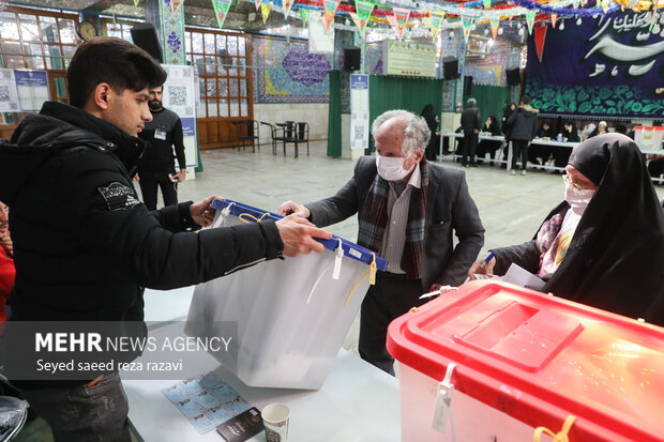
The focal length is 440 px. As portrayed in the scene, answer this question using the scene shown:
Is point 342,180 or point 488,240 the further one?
point 342,180

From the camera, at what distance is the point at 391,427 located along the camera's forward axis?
3.80 feet

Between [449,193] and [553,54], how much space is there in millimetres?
13399

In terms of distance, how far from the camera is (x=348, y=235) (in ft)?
15.7

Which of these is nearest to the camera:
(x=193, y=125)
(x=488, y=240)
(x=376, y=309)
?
(x=376, y=309)

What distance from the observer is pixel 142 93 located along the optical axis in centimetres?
103

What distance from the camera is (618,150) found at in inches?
48.0

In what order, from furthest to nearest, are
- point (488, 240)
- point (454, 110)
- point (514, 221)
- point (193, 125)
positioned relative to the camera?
point (454, 110) > point (193, 125) > point (514, 221) > point (488, 240)

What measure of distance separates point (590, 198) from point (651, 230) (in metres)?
0.23

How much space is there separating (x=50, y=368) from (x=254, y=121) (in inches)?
463

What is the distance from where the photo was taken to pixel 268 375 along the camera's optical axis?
117 cm

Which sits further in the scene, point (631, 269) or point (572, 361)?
point (631, 269)

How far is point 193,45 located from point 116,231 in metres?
11.6

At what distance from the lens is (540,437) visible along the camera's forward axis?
61cm

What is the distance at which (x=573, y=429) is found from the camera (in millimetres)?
595

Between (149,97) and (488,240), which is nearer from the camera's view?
(149,97)

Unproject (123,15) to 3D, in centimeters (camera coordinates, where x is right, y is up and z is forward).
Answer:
(-453, 447, 955)

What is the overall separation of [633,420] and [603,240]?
81 cm

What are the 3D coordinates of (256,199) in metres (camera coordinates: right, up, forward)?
(-1.08, 0.31, 6.27)

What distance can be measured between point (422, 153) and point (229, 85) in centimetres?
1141

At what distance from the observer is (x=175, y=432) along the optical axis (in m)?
1.11

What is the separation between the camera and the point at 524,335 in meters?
0.80

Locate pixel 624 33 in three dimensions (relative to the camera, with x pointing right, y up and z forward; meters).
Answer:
(7.67, 4.91, 11.50)
